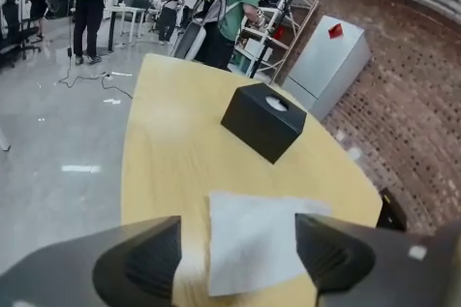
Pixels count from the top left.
5.3 centimetres of clearance, enough for the tissue box? Write 1 for yes and 0 for no. 0
